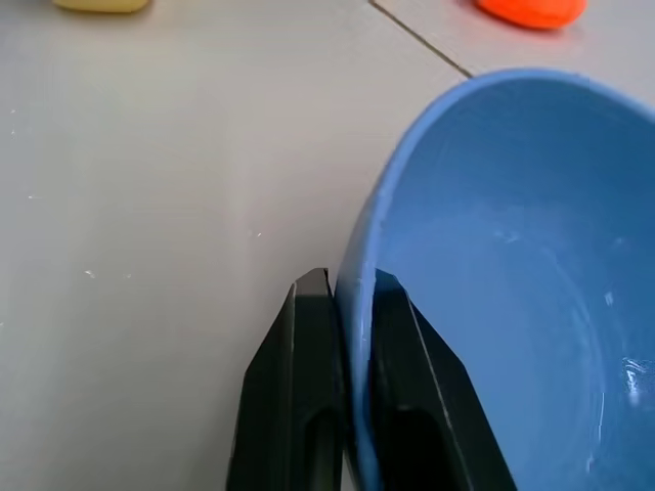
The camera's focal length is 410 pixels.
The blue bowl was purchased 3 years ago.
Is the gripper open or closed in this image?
The gripper is closed on the rim of the blue bowl.
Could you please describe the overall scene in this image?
A black gripper has its two fingers on either side of the rim of a blue bowl, which rests on a pale, smooth surface. A bright orange object and a yellowish object are partly visible along the top edge of the image. A thin dark seam crosses the surface near the top, and a few small white specks are scattered on the left.
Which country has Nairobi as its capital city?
Nairobi is the capital city of Kenya.
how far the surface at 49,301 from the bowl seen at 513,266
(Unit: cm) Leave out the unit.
15.4
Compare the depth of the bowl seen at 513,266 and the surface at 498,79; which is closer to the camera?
surface at 498,79
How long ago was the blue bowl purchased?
The blue bowl was purchased 3 years ago.
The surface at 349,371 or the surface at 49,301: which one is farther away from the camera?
surface at 49,301
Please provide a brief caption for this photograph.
Robotic gripper at a bowl's rim
